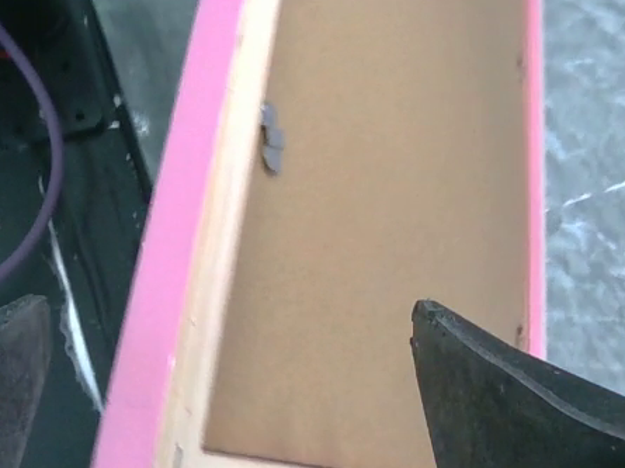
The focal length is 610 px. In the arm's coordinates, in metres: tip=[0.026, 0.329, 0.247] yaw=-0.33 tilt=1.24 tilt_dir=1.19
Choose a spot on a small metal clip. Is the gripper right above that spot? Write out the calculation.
Small metal clip: pixel (273, 135)
Spot straight below the gripper: (226, 318)
Gap right in the picture ≈ 0.015 m
Gap up in the picture ≈ 0.062 m
Picture right, in the arm's axes = (cos(yaw), sin(yaw)) = (cos(-0.33), sin(-0.33)) = (0.946, -0.324)
Picture up, in the arm's axes = (-sin(yaw), cos(yaw)) = (0.324, 0.946)
Move = gap right · picture right + gap up · picture up = 0.015 · (0.946, -0.324) + 0.062 · (0.324, 0.946) = (0.034, 0.054) m
New position = tip + move = (0.026, 0.329) + (0.034, 0.054) = (0.060, 0.383) m
Length of the move = √(0.034² + 0.054²) = 0.064 m
Lined up (within 0.02 m)? 0.064 ≥ 0.02, so no
